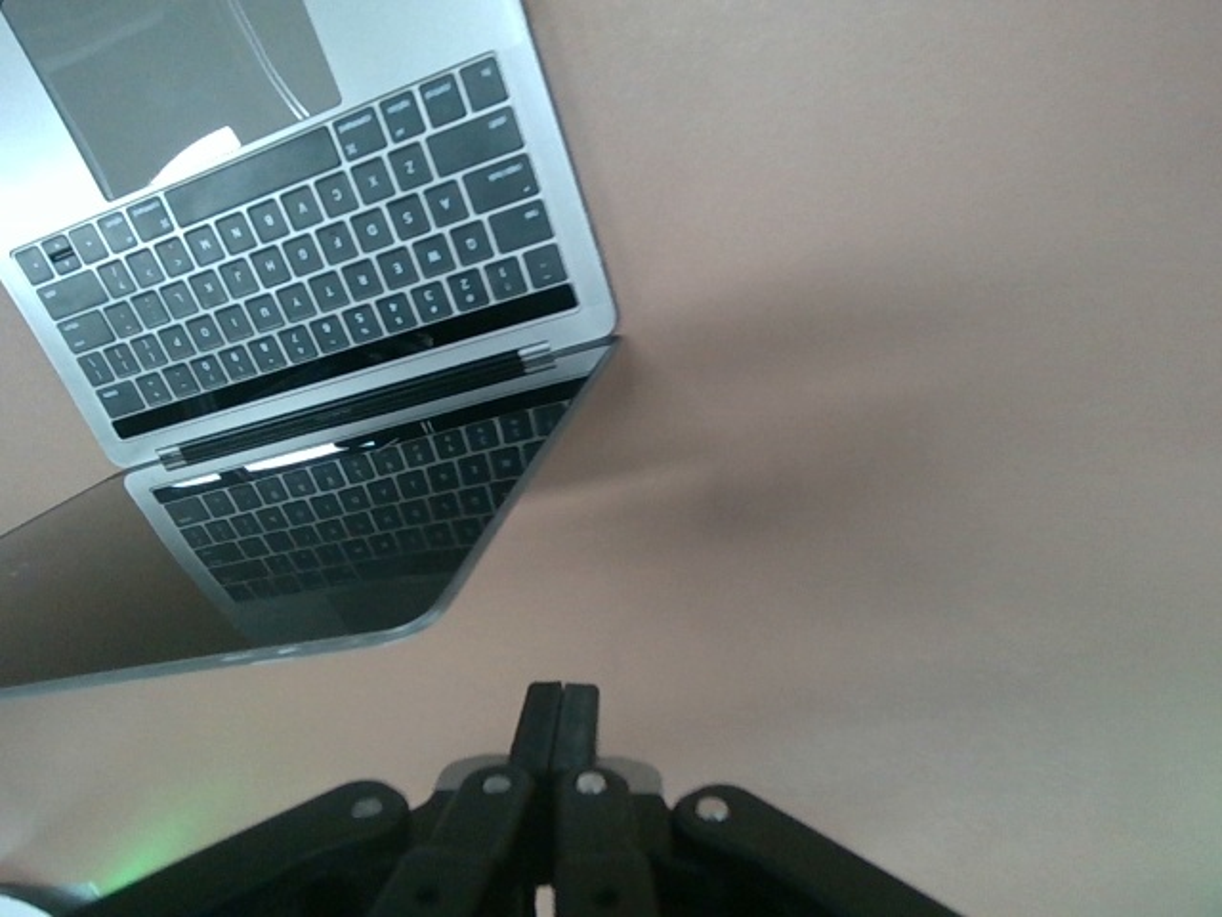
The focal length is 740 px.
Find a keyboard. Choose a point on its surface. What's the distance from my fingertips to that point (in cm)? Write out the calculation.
Where the fingertips would meet: at (567, 730), depth ~ 16.4 cm
Keyboard: at (379, 237), depth ~ 32.4 cm
Ahead = object depth - fingertip depth = 32.4 - 16.4 = 16.0 cm
Right of the fingertips ~ -9.3 cm
Down from the fingertips ~ -15.8 cm
Total distance = sqrt(ahead**2 + right**2 + down**2) = sqrt(16.0**2 + (-9.3)**2 + (-15.8)**2) = 24.3 cm
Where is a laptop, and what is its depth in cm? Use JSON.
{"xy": [298, 256], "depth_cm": 33.5}
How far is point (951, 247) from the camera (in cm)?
28.9
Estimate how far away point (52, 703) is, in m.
0.513
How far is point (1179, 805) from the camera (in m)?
0.371
